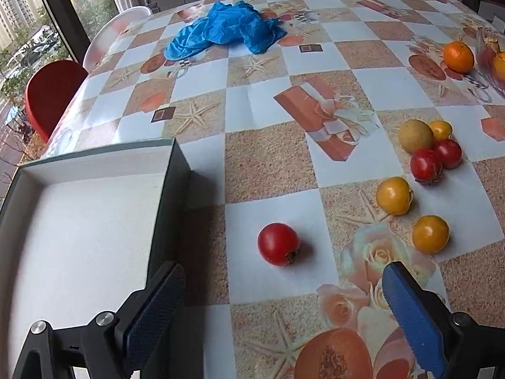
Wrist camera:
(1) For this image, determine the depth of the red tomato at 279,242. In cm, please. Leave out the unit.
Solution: 13.7
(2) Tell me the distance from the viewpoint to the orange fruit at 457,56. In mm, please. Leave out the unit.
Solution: 219
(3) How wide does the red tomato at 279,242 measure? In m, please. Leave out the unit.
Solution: 0.023
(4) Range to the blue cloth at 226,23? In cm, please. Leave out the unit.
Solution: 28.0
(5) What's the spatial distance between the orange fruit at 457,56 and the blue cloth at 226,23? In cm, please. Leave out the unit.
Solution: 27.8
